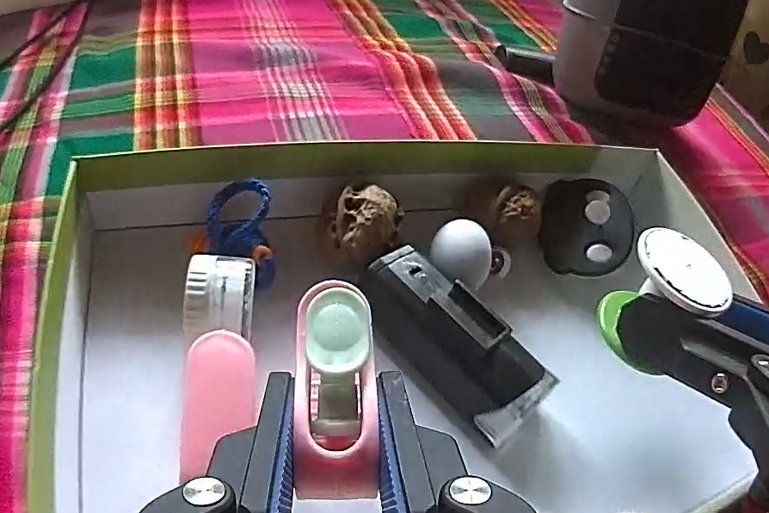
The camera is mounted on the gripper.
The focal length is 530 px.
> Set the gripper width for the pink gadget at pixel <335, 369>: how wide is it?
0.017 meters
> distance the pink gadget at pixel <335, 369> and the pink cap at pixel <220, 366>
Options: 0.007 meters | 0.020 meters | 0.012 meters | 0.033 meters
0.033 meters
